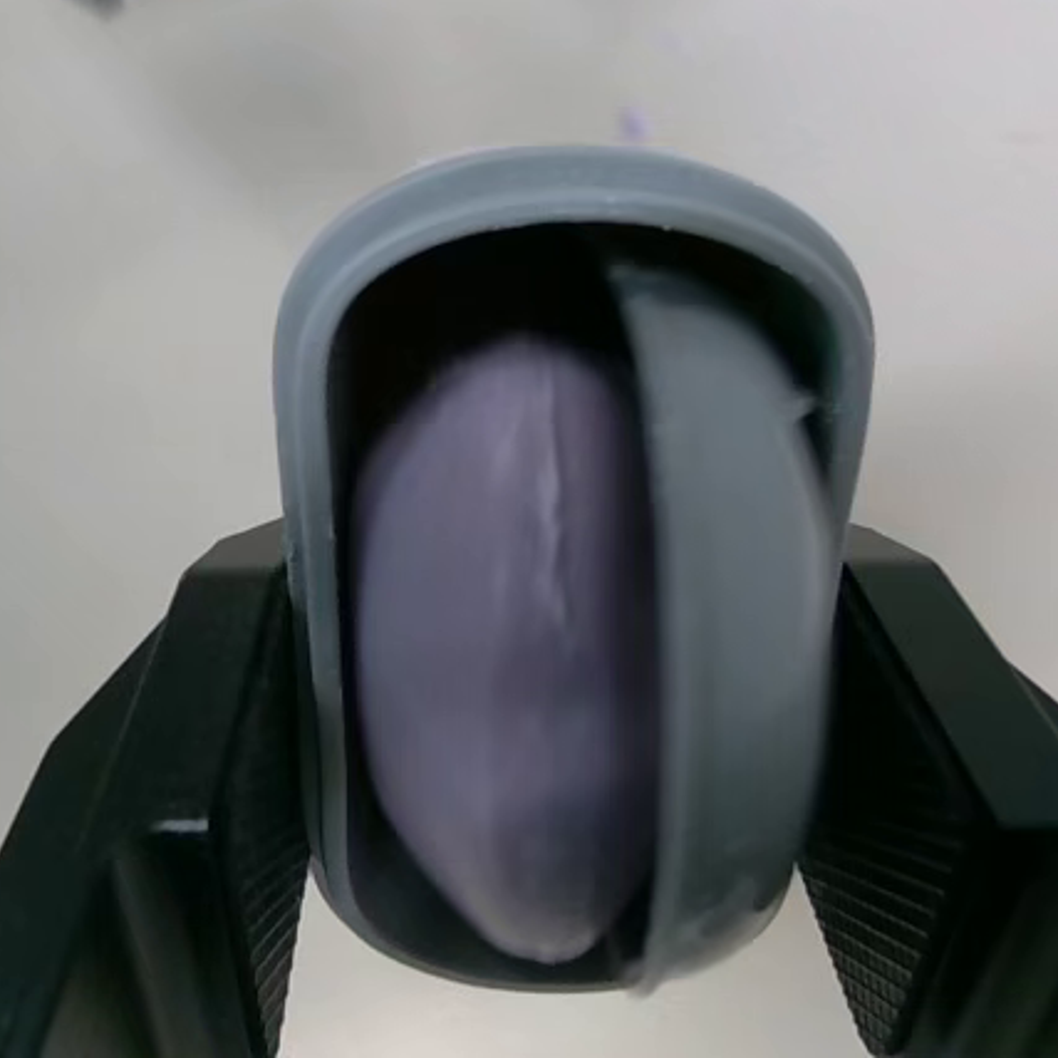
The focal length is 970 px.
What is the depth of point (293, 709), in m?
0.069
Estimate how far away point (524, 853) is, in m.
0.060
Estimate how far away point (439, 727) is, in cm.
6.1
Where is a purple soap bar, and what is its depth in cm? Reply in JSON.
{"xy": [504, 600], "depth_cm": 5.9}
